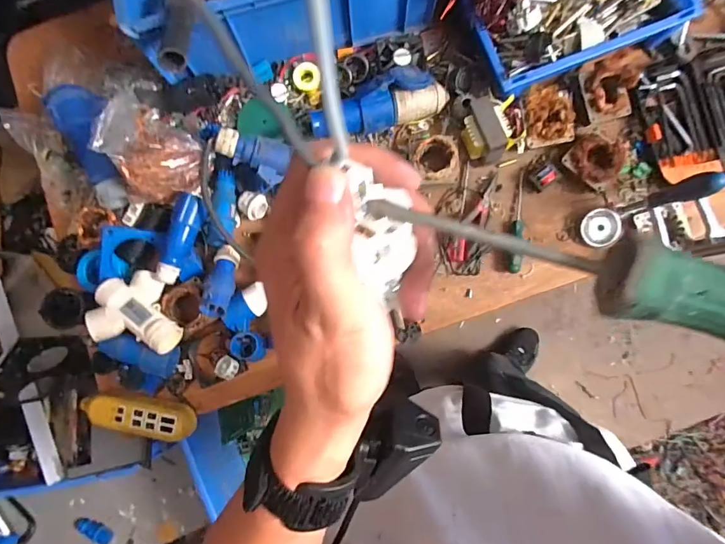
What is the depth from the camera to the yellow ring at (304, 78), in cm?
74.6
